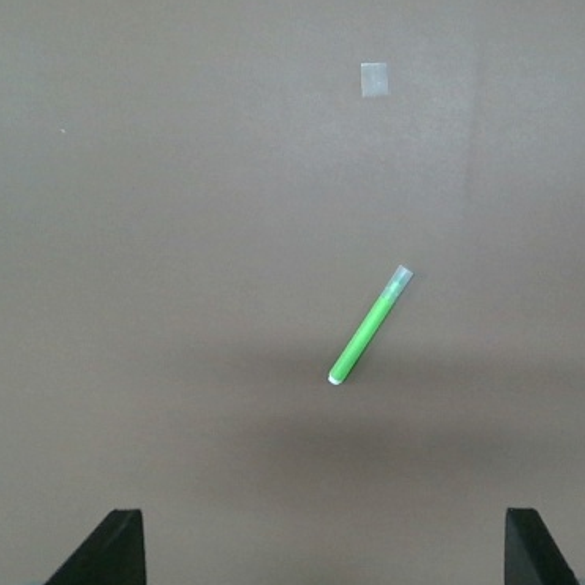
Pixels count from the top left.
To center the green pen at 402,275 on the tool axis, the gripper moves 4.6 cm to the right and 4.0 cm up.
The fingertips would come level with the green pen at 402,275 after a forward move of 41.7 cm.
